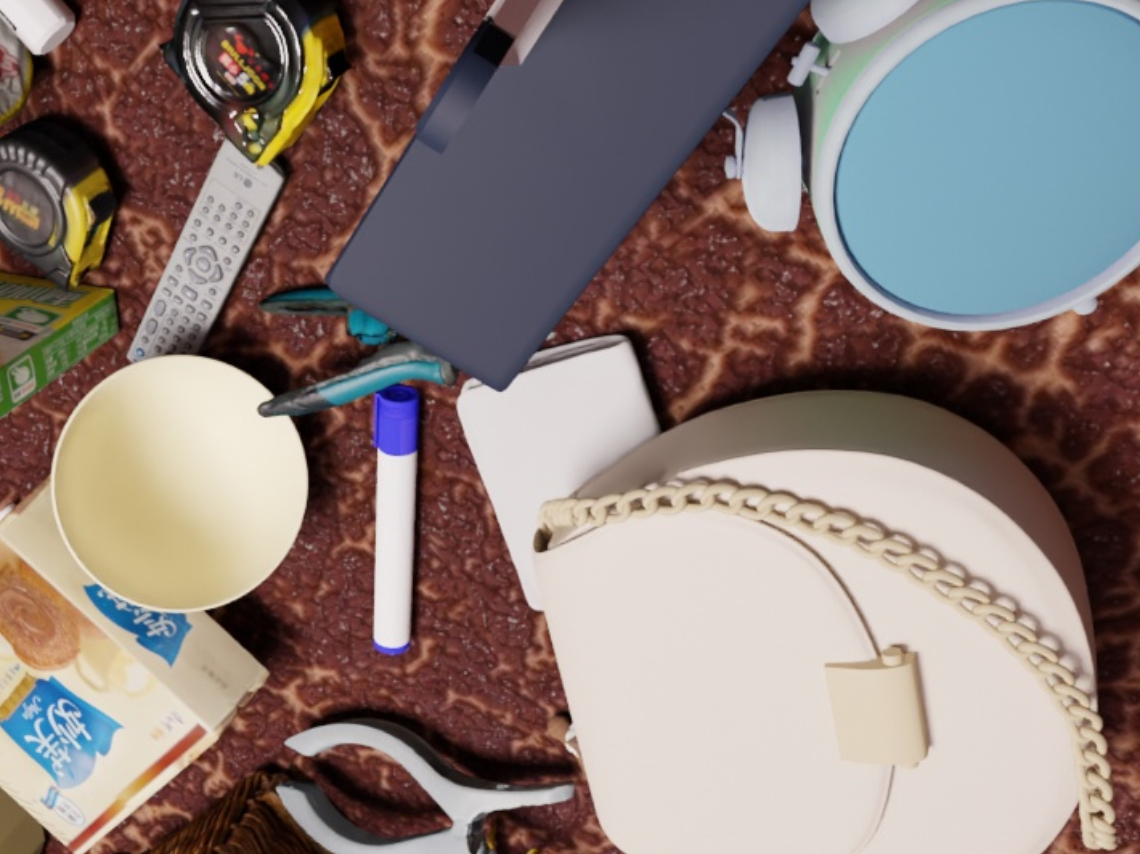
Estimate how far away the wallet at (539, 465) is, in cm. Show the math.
Edges: (461, 388), (543, 607)
Physical size across the view ≈ 10.4 cm
Apparent size = sqrt((543 - 461)^2 + (607 - 388)^2) = 234 px
Focal length ≈ 1470 px
Depth = focal length * physical size / apparent size = 1470 * 10.4 / 234 = 65.3 cm
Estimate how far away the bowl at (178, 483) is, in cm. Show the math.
Edges: (49, 483), (307, 483)
Physical size across the view ≈ 12.4 cm
Apparent size = 307 - 49 = 258 px
Depth = focal length * physical size / apparent size = 1470 * 12.4 / 258 = 70.7 cm
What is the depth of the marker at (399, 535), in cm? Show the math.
Edges: (398, 384), (389, 654)
Physical size across the view ≈ 13.0 cm
Apparent size = sqrt((398 - 389)^2 + (654 - 384)^2) = 270 px
Depth = focal length * physical size / apparent size = 1470 * 13.0 / 270 = 70.8 cm
